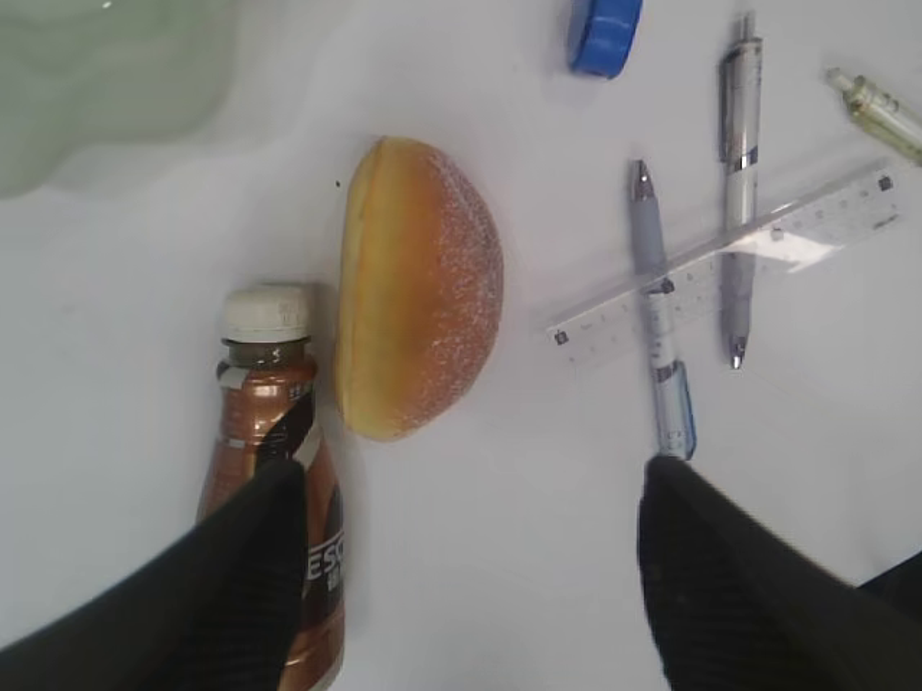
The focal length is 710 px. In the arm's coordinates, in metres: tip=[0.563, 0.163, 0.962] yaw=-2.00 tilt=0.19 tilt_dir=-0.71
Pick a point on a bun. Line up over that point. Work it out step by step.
Bun: pixel (419, 288)
Where the gripper would land: (451, 344)
Error right in the image: about -0.011 m
Error up in the image: about 0.020 m
Image right, in the arm's axes = (cos(yaw), sin(yaw)) = (cos(-2.00), sin(-2.00)) = (-0.416, -0.909)
Image up, in the arm's axes = (-sin(yaw), cos(yaw)) = (0.909, -0.416)
Move = error right * image right + error up * image up = -0.011 * (-0.416, -0.909) + 0.020 * (0.909, -0.416) = (0.023, 0.002) m
Goal = tip + move = (0.563, 0.163) + (0.023, 0.002) = (0.586, 0.165) m
Distance to move = sqrt(0.023^2 + 0.002^2) = 0.023 m
Lined up to begin with (within 0.02 m)? 0.023 >= 0.02, so no
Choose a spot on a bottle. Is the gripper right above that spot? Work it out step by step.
Bottle: pixel (275, 418)
Where the gripper would land: (451, 344)
Error right in the image: about -0.065 m
Error up in the image: about -0.031 m
Image right, in the arm's axes = (cos(yaw), sin(yaw)) = (cos(-2.00), sin(-2.00)) = (-0.416, -0.909)
Image up, in the arm's axes = (-sin(yaw), cos(yaw)) = (0.909, -0.416)
Move = error right * image right + error up * image up = -0.065 * (-0.416, -0.909) + (-0.031) * (0.909, -0.416) = (-0.001, 0.072) m
Goal = tip + move = (0.563, 0.163) + (-0.001, 0.072) = (0.562, 0.235) m
Distance to move = sqrt((-0.001)^2 + 0.072^2) = 0.072 m
Lined up (within 0.02 m)? 0.072 >= 0.02, so no
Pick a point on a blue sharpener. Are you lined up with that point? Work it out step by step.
Blue sharpener: pixel (605, 32)
Where the gripper would land: (451, 344)
Error right in the image: about 0.056 m
Error up in the image: about 0.110 m
Image right, in the arm's axes = (cos(yaw), sin(yaw)) = (cos(-2.00), sin(-2.00)) = (-0.416, -0.909)
Image up, in the arm's axes = (-sin(yaw), cos(yaw)) = (0.909, -0.416)
Move = error right * image right + error up * image up = 0.056 * (-0.416, -0.909) + 0.110 * (0.909, -0.416) = (0.077, -0.097) m
Goal = tip + move = (0.563, 0.163) + (0.077, -0.097) = (0.640, 0.066) m
Distance to move = sqrt(0.077^2 + (-0.097)^2) = 0.124 m
Lined up (within 0.02 m)? 0.124 >= 0.02, so no
